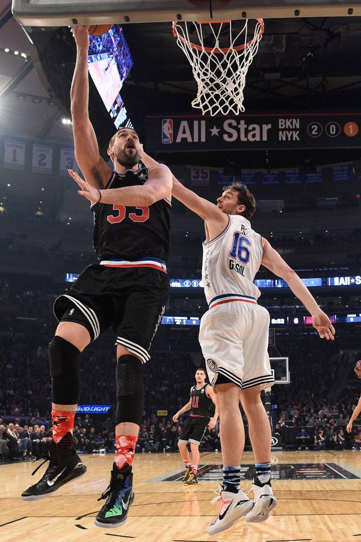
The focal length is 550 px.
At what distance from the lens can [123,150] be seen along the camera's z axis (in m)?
4.15

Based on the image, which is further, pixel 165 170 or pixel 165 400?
pixel 165 400

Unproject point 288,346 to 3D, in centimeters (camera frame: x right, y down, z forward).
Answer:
(823, 575, 4166)

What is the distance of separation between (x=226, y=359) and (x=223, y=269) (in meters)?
0.88

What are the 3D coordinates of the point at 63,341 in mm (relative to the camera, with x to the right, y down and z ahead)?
(-770, 465, 3598)

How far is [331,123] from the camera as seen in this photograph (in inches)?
400

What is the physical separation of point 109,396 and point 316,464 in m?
21.0

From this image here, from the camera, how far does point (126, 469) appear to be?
336 cm

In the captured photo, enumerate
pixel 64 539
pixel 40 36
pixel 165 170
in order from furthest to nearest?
pixel 40 36, pixel 64 539, pixel 165 170

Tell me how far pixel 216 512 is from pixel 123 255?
4756 millimetres

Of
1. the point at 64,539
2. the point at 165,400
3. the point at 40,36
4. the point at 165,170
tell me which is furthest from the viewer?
the point at 165,400

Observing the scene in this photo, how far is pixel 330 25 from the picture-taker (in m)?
9.99

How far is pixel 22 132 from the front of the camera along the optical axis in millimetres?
32188

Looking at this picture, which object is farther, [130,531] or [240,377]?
[130,531]

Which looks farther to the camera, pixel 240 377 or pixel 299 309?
pixel 299 309

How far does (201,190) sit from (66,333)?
33.5 metres

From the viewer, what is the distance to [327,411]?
3114cm

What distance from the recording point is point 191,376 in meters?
38.2

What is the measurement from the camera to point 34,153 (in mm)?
33750

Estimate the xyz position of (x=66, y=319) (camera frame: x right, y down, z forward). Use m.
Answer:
(-0.77, 0.33, 3.69)

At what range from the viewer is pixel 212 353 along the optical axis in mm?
4645

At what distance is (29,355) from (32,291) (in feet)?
16.2

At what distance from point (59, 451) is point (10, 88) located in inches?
882
